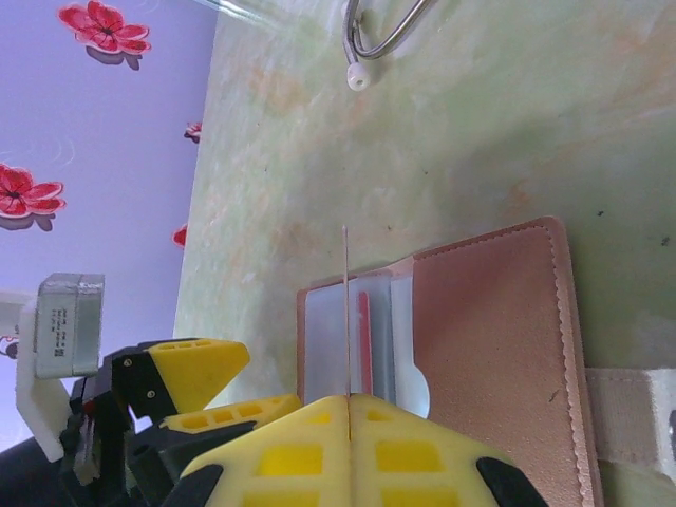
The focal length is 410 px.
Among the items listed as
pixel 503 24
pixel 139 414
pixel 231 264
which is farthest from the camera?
pixel 231 264

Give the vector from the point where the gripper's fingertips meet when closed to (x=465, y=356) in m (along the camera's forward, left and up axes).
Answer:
(0.033, -0.036, 0.005)

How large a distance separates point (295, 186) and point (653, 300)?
22.3 cm

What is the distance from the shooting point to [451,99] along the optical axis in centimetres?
16.3

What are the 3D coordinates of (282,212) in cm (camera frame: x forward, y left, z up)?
(29.7, 4.2, 3.0)

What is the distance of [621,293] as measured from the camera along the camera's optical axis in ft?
0.335

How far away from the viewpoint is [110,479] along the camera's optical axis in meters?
0.173

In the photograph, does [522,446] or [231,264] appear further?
[231,264]

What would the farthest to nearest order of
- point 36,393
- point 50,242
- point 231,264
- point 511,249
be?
1. point 50,242
2. point 231,264
3. point 36,393
4. point 511,249

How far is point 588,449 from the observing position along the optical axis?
0.325 ft

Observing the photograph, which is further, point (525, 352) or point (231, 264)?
point (231, 264)

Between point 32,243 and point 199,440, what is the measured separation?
56.7 cm

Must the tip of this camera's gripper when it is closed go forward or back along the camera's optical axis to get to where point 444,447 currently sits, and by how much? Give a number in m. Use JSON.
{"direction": "back", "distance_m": 0.025}

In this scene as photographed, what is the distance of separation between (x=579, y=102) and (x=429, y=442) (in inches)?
4.12

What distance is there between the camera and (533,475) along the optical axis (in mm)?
107

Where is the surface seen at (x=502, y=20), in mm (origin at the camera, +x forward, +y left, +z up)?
(146, -58, 84)

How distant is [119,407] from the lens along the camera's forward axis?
0.209 metres

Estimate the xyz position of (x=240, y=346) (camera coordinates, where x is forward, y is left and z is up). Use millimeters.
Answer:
(284, 70, -64)

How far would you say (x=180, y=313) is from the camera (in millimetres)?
566

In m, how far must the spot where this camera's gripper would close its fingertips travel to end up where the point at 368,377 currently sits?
0.067

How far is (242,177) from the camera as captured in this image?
39.4cm

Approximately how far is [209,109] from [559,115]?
53.7cm

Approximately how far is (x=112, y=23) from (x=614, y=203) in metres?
0.736

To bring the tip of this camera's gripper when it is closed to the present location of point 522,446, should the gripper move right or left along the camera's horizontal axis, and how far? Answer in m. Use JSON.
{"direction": "right", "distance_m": 0.048}

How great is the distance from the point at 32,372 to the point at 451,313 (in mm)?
169

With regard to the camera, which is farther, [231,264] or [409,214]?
[231,264]

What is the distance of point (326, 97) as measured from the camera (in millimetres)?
259
